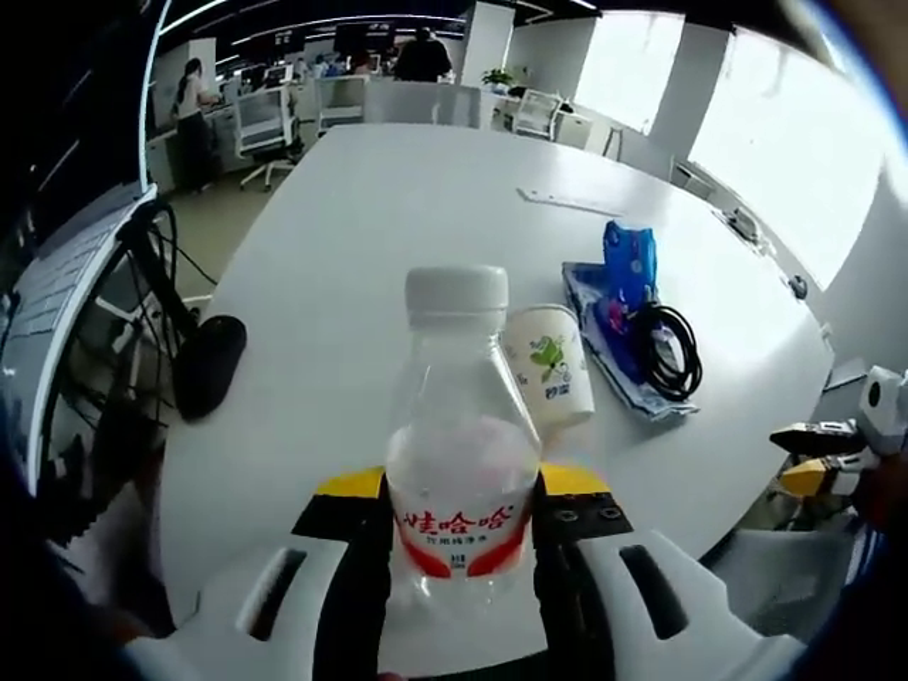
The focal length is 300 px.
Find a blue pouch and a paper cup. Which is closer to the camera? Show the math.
Blue pouch: pixel (603, 315), depth ≈ 29.1 cm
Paper cup: pixel (551, 366), depth ≈ 19.3 cm
Comparison: 19.3 < 29.1
Closer to the camera: paper cup
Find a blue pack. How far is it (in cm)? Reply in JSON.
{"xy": [629, 253], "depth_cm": 29.4}
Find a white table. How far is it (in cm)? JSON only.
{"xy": [412, 213], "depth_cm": 38.9}
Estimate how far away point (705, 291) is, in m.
0.421
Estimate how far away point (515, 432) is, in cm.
9.1
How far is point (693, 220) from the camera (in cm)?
72.9
